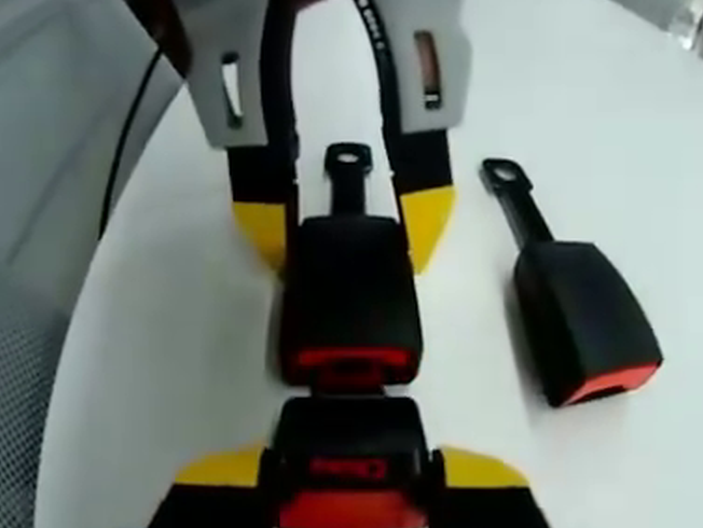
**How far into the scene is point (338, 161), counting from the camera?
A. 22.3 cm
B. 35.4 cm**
A.

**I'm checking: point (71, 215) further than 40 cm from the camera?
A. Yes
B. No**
B.

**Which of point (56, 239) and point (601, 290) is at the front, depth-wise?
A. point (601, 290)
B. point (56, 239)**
A.

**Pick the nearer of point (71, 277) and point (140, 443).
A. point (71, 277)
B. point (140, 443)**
B.

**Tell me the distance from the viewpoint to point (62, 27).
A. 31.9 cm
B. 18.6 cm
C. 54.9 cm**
B.

